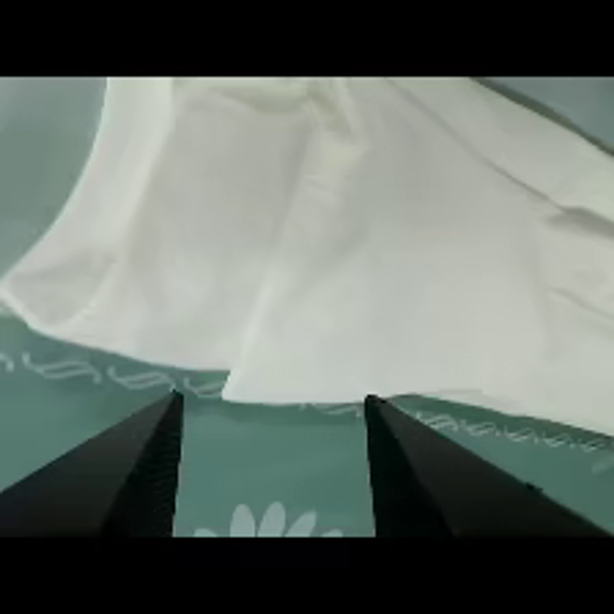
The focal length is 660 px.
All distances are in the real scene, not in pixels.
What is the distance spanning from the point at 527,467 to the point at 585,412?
57 millimetres

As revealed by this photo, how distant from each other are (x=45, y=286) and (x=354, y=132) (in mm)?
160

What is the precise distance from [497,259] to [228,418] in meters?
0.179

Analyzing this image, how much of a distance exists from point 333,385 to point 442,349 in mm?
72

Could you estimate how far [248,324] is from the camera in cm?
30.4

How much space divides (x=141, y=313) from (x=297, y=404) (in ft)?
0.297

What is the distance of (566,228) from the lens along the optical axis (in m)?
0.394

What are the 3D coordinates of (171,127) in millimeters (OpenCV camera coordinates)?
(-48, -79, 274)

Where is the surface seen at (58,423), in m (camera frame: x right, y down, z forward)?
(-0.092, 0.043, 0.268)

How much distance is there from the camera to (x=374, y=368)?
1.120 ft

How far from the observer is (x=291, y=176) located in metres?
0.304

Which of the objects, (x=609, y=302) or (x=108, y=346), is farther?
(x=609, y=302)

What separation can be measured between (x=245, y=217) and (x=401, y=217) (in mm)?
87

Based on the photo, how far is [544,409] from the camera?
40.5cm

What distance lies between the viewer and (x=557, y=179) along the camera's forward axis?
38.5 centimetres

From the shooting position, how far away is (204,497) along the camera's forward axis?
0.993ft

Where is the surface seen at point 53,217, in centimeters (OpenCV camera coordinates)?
(-9.1, -3.9, 25.8)

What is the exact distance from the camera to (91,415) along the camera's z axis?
274 millimetres

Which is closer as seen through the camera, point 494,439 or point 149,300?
point 149,300

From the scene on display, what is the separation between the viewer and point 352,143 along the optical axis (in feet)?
1.038

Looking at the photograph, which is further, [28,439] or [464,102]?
[464,102]
